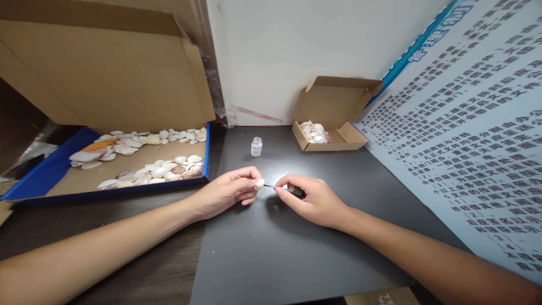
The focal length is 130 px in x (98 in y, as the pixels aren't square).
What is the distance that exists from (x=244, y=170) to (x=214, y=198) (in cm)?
6.7

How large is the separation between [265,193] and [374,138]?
36.0 centimetres

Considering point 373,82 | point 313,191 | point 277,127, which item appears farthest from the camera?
point 277,127

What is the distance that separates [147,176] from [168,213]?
0.464 feet

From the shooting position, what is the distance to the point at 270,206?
237 mm

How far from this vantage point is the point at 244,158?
32.4 cm

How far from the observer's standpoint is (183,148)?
0.323 meters

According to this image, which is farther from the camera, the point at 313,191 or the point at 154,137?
the point at 154,137

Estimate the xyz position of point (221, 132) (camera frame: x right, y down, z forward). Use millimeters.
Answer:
(-129, -69, 379)

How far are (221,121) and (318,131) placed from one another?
0.904ft

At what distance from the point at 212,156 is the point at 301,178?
0.709ft

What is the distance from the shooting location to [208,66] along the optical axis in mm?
258

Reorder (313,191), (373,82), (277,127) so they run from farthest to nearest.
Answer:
(277,127) > (373,82) > (313,191)

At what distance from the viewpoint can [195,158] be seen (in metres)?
0.298

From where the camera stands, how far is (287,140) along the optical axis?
0.390m

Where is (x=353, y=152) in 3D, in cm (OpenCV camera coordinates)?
(25.0, 0.5, 38.2)

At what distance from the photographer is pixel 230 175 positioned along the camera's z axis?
211 mm

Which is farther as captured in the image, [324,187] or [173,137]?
[173,137]

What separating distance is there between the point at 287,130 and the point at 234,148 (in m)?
0.193

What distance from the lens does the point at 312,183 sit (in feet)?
0.645

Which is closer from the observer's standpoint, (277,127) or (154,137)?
(154,137)

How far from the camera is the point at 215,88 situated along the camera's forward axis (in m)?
0.293

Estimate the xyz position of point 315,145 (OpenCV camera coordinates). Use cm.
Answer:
(13.1, -1.9, 36.1)
